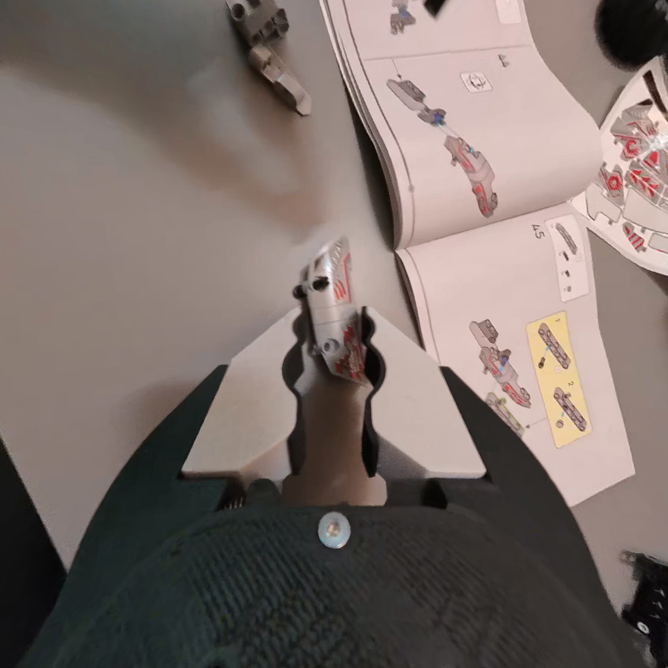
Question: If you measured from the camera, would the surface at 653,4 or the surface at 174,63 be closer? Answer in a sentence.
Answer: From the camera's viewpoint, the closer of the surface at 653,4 and the surface at 174,63 is the surface at 174,63.

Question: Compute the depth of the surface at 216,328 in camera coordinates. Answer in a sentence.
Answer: From where the picture was taken, the surface at 216,328 is about 14.8cm away.

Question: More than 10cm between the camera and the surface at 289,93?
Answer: yes

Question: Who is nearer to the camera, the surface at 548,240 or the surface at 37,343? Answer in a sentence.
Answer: Of the surface at 548,240 and the surface at 37,343, the camera is closer to the surface at 37,343.

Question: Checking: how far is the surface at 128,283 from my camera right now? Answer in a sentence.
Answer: The surface at 128,283 lies at roughly 14.0cm from the camera.

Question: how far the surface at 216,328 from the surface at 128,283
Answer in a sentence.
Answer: The distance separating the surface at 216,328 and the surface at 128,283 is roughly 4.7cm.

